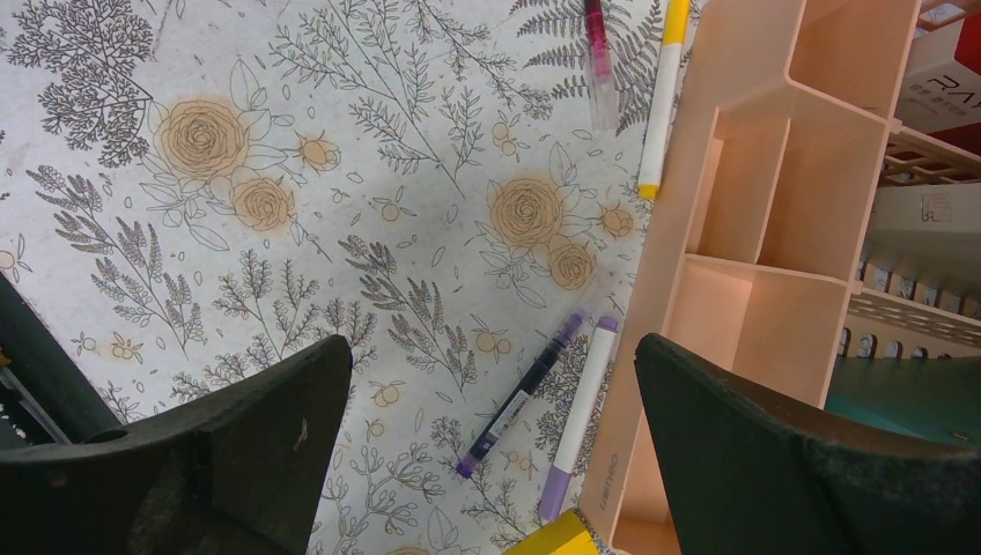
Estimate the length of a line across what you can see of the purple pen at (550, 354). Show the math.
Physical span ≈ 14.1 cm
Edges: (462, 475), (606, 279)
Apparent span = √((606 − 462)² + (475 − 279)²) = 243 px
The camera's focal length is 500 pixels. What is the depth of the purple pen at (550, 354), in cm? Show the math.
Distance = focal length × physical span / apparent span = 500 × 14.1 / 243 = 29.0 cm
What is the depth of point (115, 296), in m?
0.24
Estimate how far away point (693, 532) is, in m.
0.11
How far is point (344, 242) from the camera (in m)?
0.27
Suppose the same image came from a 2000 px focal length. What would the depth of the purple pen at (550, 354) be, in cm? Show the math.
Distance = focal length × physical span / apparent span = 2000 × 14.1 / 243 = 116.0 cm
